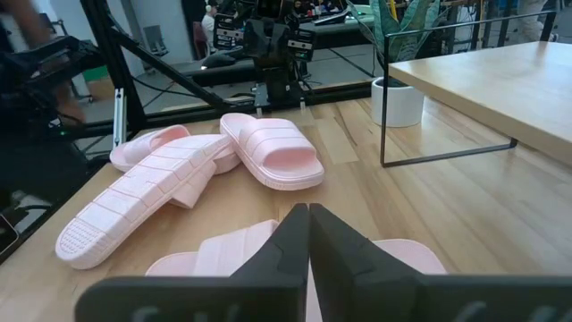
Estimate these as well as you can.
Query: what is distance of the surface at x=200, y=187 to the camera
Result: 0.398 metres
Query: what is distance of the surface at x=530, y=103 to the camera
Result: 0.201 metres
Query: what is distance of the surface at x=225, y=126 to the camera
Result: 0.479 metres
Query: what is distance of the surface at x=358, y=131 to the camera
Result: 0.548 metres
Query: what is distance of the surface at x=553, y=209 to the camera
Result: 0.310 metres
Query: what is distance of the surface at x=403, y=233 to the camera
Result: 0.306 metres
